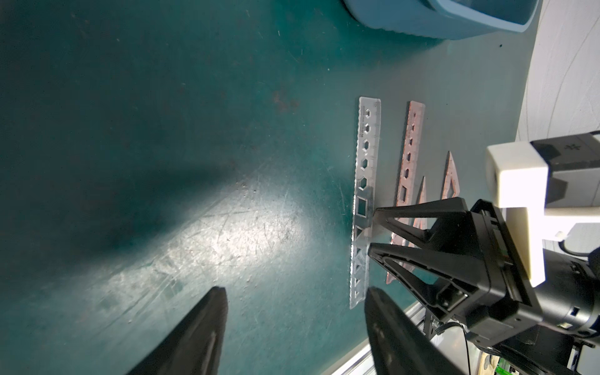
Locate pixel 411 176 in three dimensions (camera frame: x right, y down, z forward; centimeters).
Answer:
(14.0, -0.7, 25.8)

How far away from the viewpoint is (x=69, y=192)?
0.096 meters

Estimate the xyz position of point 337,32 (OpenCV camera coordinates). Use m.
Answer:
(0.031, -0.109, 0.163)

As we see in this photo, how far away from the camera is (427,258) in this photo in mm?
173

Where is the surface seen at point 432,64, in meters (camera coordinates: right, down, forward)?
(0.159, -0.129, 0.246)

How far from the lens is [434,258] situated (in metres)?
0.171

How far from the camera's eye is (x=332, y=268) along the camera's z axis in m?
0.206

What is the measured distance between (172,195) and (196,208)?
0.015 meters

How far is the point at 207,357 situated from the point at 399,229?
19.8cm

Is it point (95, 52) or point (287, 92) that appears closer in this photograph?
point (95, 52)

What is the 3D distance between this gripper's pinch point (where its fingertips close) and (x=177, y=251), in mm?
79

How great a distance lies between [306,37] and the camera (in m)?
0.150

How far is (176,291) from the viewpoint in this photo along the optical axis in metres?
0.129

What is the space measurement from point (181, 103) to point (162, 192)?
0.153 ft

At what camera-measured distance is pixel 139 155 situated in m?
0.108

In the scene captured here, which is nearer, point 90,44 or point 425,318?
point 90,44

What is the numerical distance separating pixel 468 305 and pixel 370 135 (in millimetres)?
152

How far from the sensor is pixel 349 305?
0.760 feet

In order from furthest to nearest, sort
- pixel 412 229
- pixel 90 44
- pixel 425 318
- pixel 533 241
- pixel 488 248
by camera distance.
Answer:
pixel 425 318, pixel 412 229, pixel 488 248, pixel 533 241, pixel 90 44

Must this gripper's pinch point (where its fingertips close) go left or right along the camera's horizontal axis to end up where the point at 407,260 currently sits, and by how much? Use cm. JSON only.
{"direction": "right", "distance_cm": 9.8}

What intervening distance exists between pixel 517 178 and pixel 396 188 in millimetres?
118

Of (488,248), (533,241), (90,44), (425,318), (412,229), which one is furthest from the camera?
(425,318)

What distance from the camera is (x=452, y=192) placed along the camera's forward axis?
1.101 ft

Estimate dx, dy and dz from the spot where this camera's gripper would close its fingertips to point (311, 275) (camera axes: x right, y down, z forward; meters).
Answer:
(0.013, 0.028, 0.096)

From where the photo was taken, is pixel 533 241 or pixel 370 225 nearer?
pixel 533 241

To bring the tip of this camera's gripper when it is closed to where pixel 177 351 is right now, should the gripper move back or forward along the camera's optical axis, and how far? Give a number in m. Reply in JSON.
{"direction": "back", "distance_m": 0.033}

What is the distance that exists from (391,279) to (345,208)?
0.140 metres
